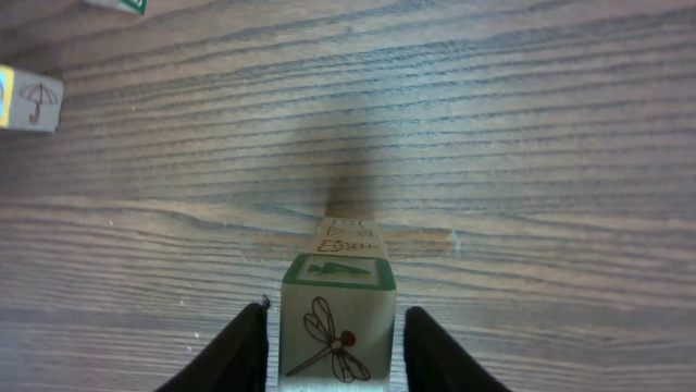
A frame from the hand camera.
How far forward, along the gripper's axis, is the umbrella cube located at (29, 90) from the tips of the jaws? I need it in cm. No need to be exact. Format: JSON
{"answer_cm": 12}
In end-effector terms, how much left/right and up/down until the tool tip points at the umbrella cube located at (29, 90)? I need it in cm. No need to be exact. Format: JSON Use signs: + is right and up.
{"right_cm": -17, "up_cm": 4}
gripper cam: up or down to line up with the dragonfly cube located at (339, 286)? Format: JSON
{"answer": "up"}
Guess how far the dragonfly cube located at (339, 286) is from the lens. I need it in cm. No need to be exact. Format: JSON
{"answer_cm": 9}
